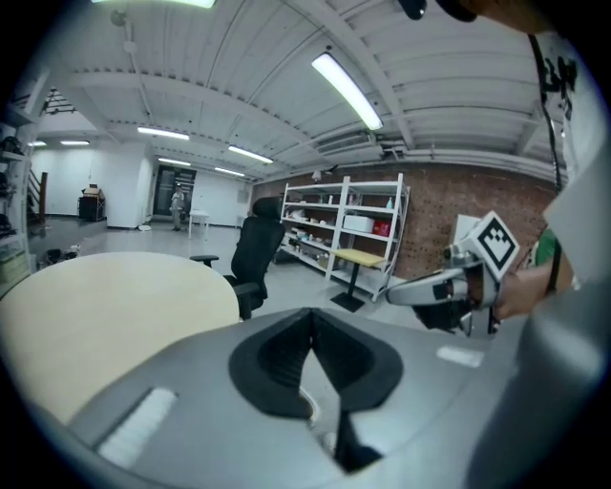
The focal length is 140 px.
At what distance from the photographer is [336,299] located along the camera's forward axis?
183.9cm

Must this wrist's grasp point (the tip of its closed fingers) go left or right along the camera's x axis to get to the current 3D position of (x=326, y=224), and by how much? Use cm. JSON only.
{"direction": "right", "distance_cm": 36.7}

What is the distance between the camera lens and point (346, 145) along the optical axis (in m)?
2.26

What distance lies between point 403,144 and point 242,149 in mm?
3194

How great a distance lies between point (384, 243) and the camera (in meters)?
2.40

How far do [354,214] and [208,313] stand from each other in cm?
278.2

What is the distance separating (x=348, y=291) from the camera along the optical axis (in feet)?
5.95

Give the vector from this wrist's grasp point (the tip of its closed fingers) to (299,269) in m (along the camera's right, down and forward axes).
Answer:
(-0.145, 0.540, 2.663)

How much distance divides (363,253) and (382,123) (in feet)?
5.58

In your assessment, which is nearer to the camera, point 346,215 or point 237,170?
point 346,215

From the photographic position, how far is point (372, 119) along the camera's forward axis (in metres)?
1.29

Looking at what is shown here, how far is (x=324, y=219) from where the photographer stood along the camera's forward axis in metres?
3.40

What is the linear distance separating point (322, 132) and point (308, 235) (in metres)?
2.16

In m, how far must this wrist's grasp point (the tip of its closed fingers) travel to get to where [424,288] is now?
0.14

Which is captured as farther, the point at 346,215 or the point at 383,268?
the point at 346,215

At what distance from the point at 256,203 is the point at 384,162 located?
2.50 meters

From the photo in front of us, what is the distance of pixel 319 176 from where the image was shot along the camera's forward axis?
291.0cm

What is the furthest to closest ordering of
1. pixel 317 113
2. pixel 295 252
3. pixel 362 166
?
pixel 295 252 → pixel 362 166 → pixel 317 113

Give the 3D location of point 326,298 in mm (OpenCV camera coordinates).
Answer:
(270, 803, 1857)

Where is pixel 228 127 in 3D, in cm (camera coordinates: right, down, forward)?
(-163.9, -237.9, 233.8)

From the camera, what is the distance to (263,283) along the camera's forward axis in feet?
3.06

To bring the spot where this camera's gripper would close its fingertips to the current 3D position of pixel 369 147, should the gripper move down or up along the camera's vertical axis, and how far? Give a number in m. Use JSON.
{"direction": "up", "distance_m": 1.602}

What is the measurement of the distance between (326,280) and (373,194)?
1862 mm

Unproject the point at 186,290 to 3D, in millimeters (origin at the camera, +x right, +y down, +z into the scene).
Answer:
(-411, 176, 391)

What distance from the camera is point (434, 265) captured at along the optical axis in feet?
5.81

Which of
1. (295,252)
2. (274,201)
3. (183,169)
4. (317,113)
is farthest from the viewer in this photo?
(183,169)

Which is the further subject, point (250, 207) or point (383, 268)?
point (250, 207)
